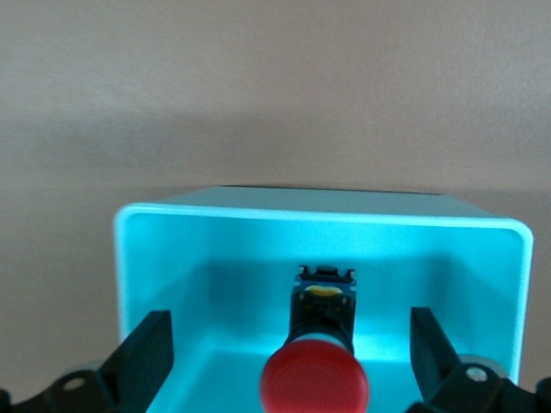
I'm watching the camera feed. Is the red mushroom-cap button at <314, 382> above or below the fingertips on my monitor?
Below.
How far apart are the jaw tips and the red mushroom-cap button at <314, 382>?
Approximately 3.3 cm.
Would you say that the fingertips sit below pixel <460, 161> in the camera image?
Yes.
